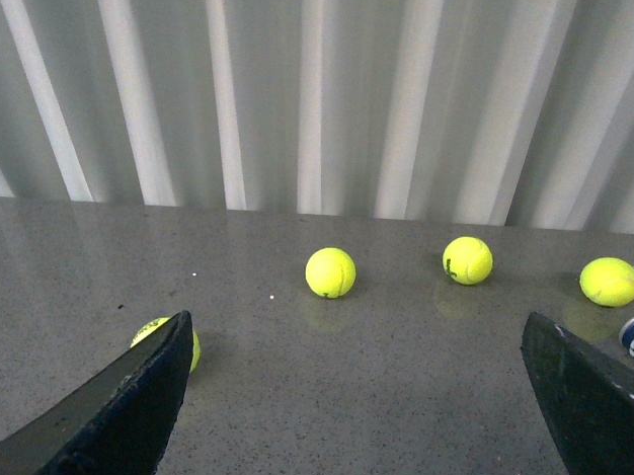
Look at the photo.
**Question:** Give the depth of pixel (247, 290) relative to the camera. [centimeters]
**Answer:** Approx. 55.5 cm.

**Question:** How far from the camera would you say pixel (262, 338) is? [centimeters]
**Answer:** Approx. 47.8 cm.

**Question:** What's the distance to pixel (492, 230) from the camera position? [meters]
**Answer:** Approx. 0.745 m.

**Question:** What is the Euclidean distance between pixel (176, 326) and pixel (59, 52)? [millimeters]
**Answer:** Approx. 733 mm.

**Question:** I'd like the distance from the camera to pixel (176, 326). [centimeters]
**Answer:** Approx. 9.1 cm.

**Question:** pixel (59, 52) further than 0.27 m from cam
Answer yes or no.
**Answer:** Yes.

